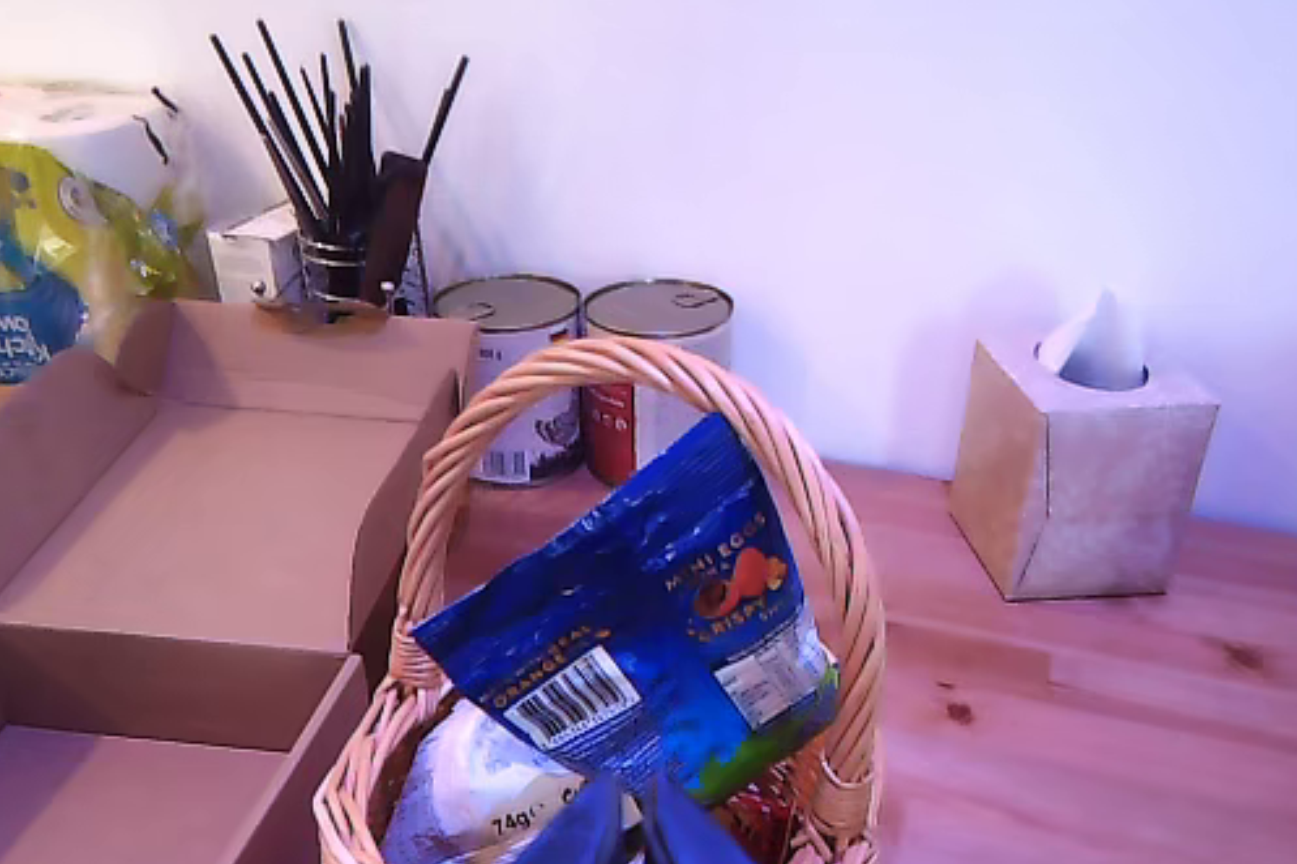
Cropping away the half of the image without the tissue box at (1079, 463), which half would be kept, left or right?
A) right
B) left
A
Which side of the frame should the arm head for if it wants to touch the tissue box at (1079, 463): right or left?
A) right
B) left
A
